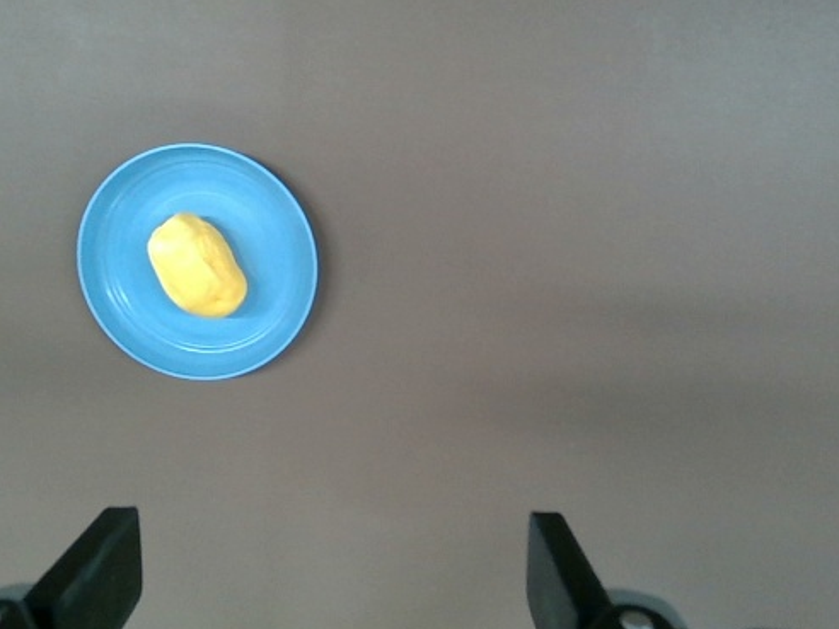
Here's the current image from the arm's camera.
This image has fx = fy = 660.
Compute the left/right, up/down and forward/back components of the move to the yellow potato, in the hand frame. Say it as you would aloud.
Left by thirteen centimetres; up by three centimetres; forward by thirty-six centimetres.
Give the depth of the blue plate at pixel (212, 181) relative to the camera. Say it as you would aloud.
Fifty-five centimetres.
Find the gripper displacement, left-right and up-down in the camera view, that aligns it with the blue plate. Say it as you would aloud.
Left by thirteen centimetres; up by ten centimetres.
